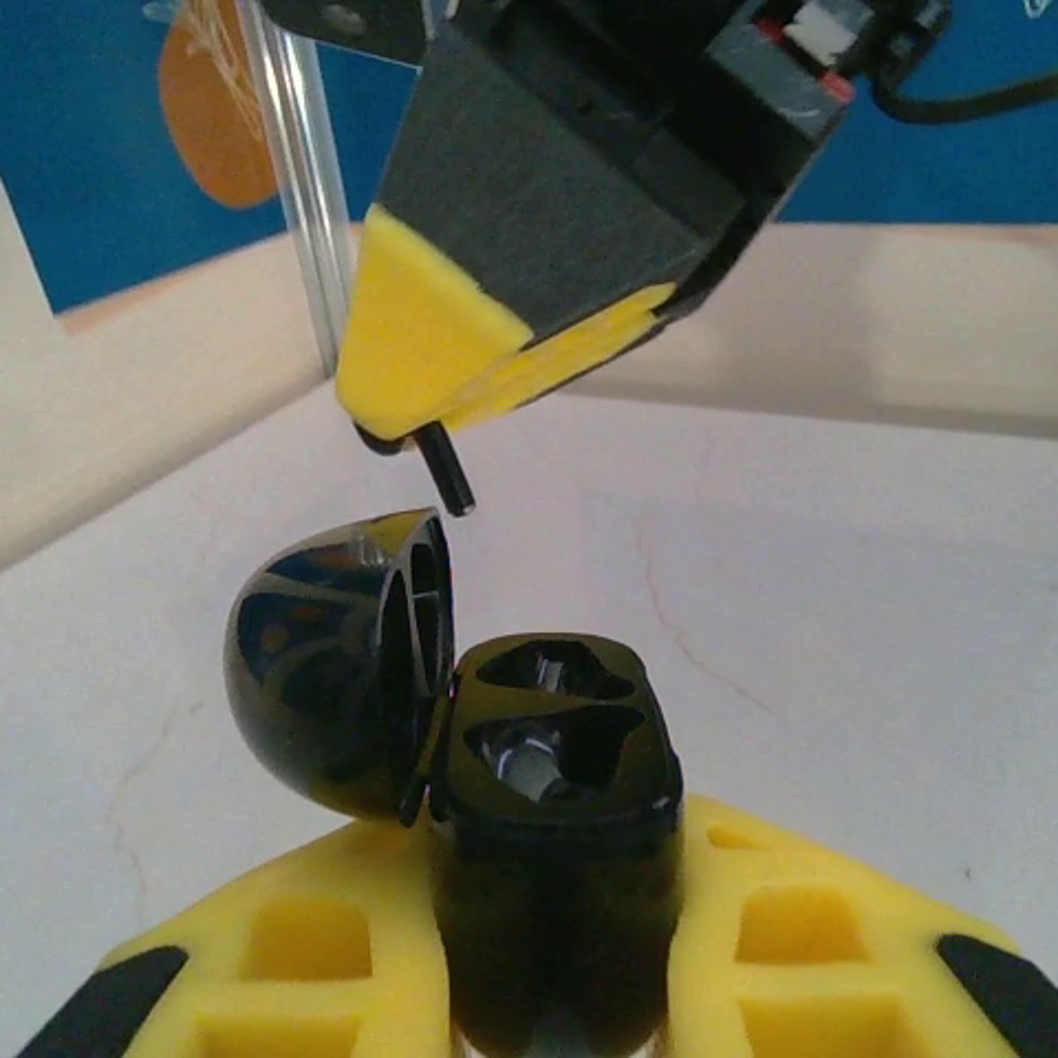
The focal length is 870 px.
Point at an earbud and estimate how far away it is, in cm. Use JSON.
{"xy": [444, 470], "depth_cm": 16.7}
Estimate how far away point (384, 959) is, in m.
0.060
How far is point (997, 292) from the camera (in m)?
0.599
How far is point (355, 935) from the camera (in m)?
0.067
